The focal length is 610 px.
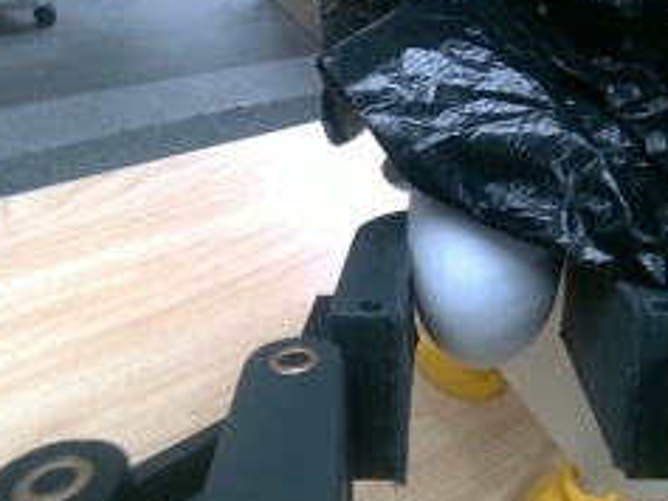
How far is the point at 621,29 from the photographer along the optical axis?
0.076 meters

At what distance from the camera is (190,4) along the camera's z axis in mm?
1945

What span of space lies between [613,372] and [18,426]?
0.273m

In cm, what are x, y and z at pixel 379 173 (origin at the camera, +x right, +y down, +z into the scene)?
(3.2, -5.3, 42.2)

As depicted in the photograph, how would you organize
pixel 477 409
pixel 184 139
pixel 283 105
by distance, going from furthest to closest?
pixel 283 105 → pixel 184 139 → pixel 477 409

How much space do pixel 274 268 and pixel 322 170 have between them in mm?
97

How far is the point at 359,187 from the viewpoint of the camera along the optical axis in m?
0.411

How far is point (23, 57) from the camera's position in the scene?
165.5 centimetres

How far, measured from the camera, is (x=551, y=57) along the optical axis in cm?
8.2

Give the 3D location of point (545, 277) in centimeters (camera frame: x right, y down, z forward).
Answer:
(3.1, 0.4, 8.7)

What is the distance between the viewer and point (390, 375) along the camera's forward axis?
0.075 m

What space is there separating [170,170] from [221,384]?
172 mm

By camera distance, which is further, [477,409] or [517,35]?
[477,409]

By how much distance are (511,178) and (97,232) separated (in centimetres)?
33.5

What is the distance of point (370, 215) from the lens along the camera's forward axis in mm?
391

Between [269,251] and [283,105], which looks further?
[283,105]

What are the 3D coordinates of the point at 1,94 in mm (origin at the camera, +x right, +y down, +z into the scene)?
(-761, -365, 1536)

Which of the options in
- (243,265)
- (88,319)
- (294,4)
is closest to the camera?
(88,319)

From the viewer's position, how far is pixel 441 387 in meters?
0.297

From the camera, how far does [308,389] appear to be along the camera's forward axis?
0.211ft

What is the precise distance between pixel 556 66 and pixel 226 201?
0.328 m
